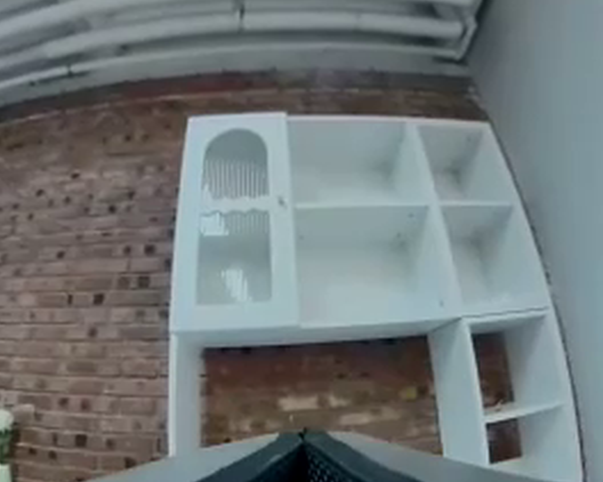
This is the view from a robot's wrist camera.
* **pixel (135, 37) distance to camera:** 1255 mm.
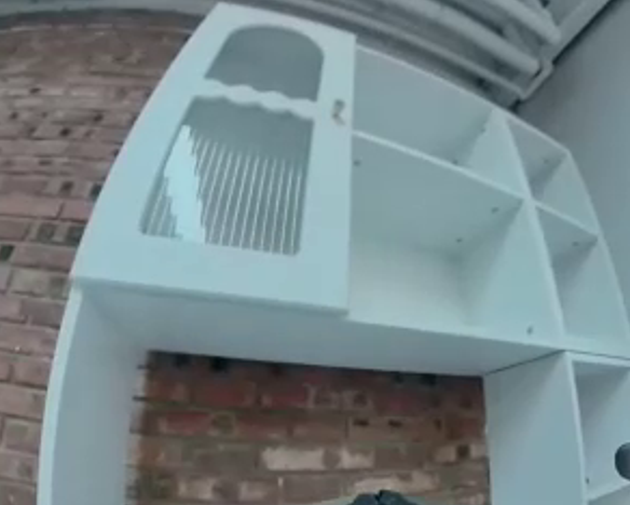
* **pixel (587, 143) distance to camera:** 1062 mm.
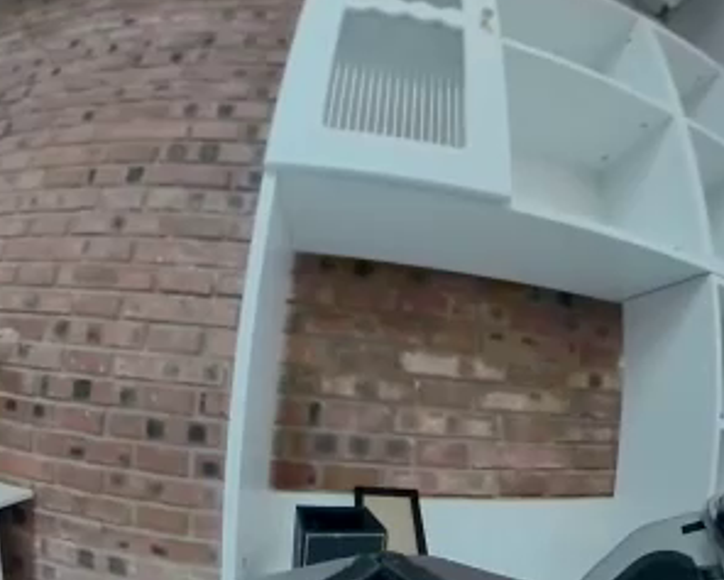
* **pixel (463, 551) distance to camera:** 521 mm.
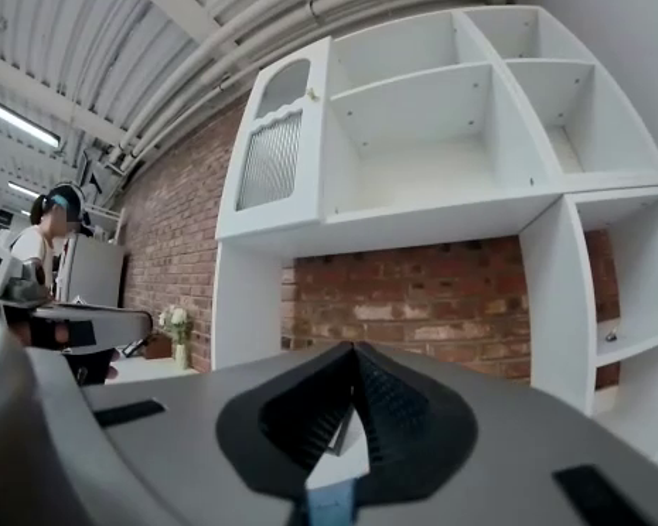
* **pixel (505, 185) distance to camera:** 373 mm.
